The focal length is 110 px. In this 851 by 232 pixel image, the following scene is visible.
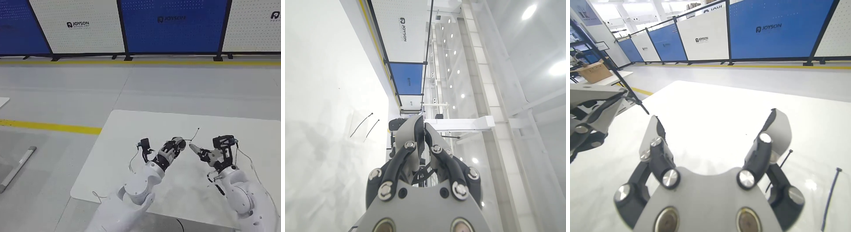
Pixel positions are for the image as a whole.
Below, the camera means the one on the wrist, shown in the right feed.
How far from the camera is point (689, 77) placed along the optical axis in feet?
6.973

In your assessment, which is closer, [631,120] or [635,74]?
[631,120]

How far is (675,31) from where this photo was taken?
7.820ft

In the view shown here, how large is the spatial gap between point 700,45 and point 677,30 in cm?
66.9

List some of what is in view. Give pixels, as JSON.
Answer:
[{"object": "spare black tie", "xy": [786, 157]}, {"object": "bluish spare tie", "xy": [831, 192]}]

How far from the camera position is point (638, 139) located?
0.334 metres

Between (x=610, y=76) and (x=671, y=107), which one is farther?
(x=610, y=76)

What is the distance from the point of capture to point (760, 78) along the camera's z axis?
1596 millimetres

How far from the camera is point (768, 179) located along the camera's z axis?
19.2cm

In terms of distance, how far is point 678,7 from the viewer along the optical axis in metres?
4.598

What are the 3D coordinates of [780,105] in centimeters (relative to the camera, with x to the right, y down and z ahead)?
(22.5, -1.9, 32.3)

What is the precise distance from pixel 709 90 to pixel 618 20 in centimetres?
586.9

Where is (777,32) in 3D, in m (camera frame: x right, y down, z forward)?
(1.069, -1.284, 1.631)

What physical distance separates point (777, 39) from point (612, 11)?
5.760m

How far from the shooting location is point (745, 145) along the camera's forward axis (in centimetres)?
25.3

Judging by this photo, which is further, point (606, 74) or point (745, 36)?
point (745, 36)

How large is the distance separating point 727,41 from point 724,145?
7.759 feet

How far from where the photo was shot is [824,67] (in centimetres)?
148.1
